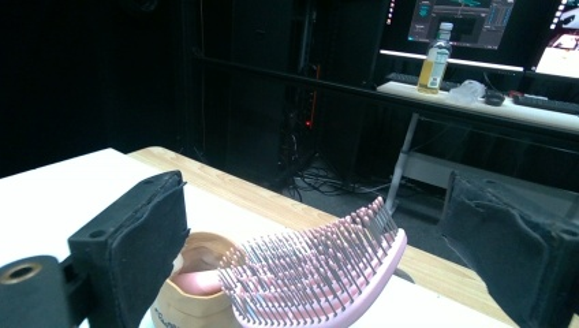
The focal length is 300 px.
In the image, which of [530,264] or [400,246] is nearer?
[530,264]

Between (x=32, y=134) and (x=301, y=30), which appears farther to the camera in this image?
(x=301, y=30)

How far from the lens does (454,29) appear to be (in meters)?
1.27

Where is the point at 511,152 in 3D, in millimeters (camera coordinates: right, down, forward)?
(1057, -55, 1399)

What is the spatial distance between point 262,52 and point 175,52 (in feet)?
1.34

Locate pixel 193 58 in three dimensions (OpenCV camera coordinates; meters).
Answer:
(-0.428, -0.474, 1.326)

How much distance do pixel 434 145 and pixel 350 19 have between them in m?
0.81

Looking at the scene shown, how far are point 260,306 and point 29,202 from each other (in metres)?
0.41

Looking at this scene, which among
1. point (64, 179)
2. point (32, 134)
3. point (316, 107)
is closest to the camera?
point (64, 179)

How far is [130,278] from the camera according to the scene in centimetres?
6.4

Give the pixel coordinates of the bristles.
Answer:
(312,263)

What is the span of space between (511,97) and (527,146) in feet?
0.96

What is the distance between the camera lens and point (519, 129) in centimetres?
83.3

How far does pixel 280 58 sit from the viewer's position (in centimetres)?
145.9

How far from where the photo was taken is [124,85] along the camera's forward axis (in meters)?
1.23

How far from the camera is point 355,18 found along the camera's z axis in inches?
61.16

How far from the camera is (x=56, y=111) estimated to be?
3.466 feet

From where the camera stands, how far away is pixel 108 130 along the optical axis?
1232 millimetres
